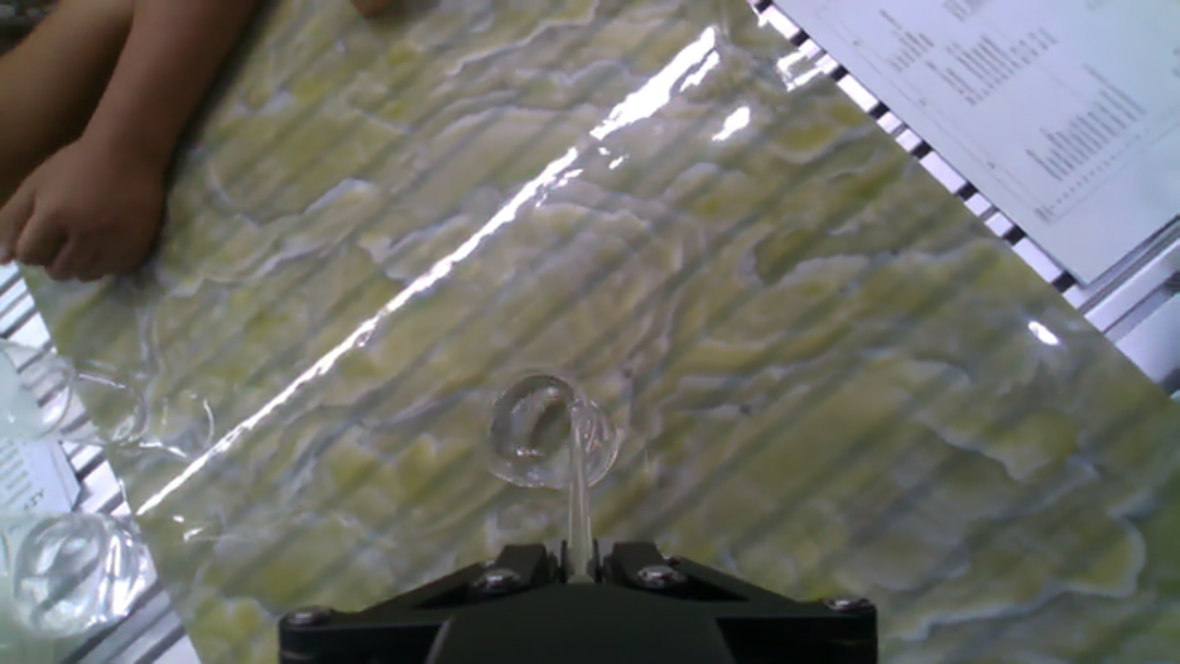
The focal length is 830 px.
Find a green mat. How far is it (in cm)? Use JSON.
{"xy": [812, 369], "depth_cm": 52.6}
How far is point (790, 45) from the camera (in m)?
0.586
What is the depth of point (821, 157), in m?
0.559
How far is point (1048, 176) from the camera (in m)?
0.516
